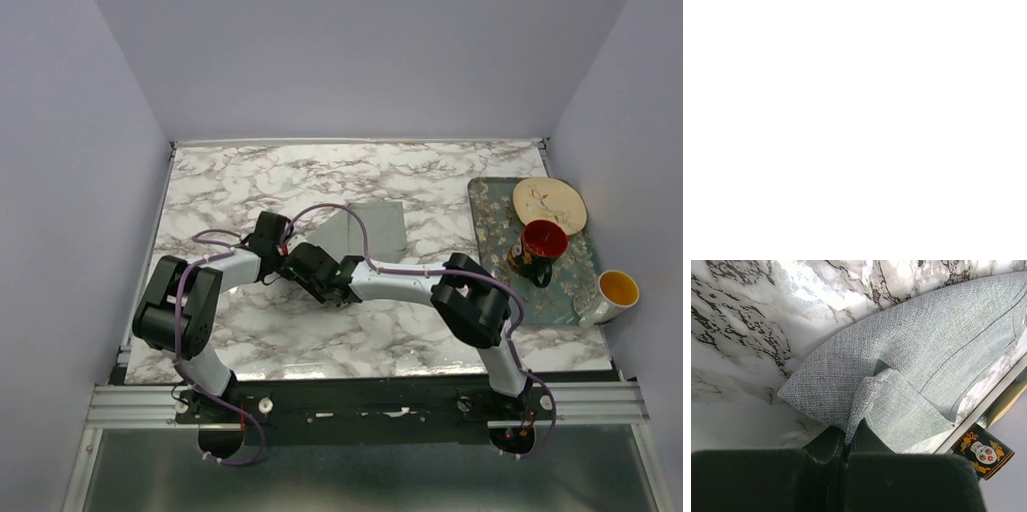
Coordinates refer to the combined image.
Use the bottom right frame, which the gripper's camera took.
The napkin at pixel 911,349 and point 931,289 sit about 40 mm from each other.
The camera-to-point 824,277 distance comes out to 87 mm.
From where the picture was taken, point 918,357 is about 159 mm away.
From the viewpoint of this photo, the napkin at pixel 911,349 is 146 mm away.
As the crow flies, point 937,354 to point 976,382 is 144 mm.
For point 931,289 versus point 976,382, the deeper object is point 976,382.
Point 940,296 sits 134 mm from the camera.
